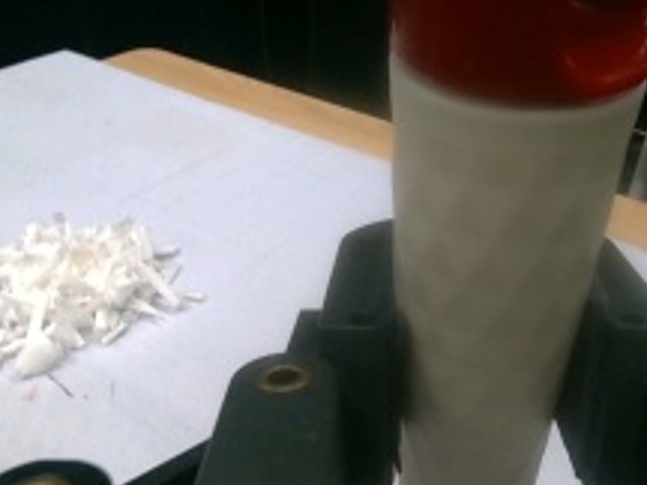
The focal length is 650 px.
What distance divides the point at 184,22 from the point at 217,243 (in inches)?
52.54

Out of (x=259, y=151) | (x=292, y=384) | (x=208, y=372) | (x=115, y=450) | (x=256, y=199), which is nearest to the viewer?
(x=292, y=384)

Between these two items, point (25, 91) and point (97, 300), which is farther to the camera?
point (25, 91)

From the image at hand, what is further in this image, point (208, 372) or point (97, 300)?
point (97, 300)

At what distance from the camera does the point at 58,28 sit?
4.793 ft

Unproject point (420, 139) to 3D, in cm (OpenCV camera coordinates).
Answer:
(1.0, -1.0, 6.3)

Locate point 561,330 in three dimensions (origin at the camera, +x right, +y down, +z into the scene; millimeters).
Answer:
(28, 11, 74)

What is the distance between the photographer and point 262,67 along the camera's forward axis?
1.68 m

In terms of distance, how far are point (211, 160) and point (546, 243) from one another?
0.47 meters

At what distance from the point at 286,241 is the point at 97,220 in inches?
4.93

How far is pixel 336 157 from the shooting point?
1.707ft

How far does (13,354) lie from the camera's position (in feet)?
1.15

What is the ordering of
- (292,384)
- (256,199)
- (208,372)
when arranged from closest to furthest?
1. (292,384)
2. (208,372)
3. (256,199)

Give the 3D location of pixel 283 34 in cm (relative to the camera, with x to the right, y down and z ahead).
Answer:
(-9.1, -50.0, 160.4)

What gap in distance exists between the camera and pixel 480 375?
77mm

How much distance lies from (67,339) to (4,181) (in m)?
0.19

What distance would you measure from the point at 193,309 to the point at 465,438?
11.96 inches

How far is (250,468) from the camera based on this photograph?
60 millimetres

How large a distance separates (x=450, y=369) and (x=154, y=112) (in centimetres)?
54.7

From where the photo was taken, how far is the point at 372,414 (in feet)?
0.26

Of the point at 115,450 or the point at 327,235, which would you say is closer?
the point at 115,450

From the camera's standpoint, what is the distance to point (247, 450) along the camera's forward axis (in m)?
0.06

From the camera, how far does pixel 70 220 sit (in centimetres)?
44.9
